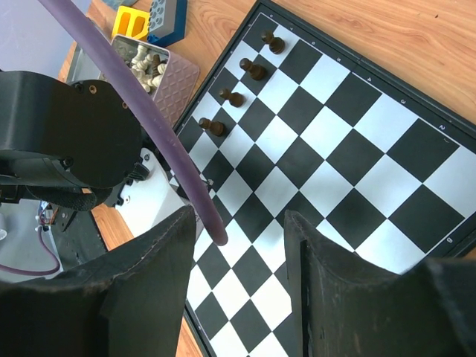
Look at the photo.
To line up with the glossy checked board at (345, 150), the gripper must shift right.
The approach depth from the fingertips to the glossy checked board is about 106 mm.
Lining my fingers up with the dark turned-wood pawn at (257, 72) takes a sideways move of 12 mm right.
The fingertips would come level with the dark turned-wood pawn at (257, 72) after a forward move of 213 mm.
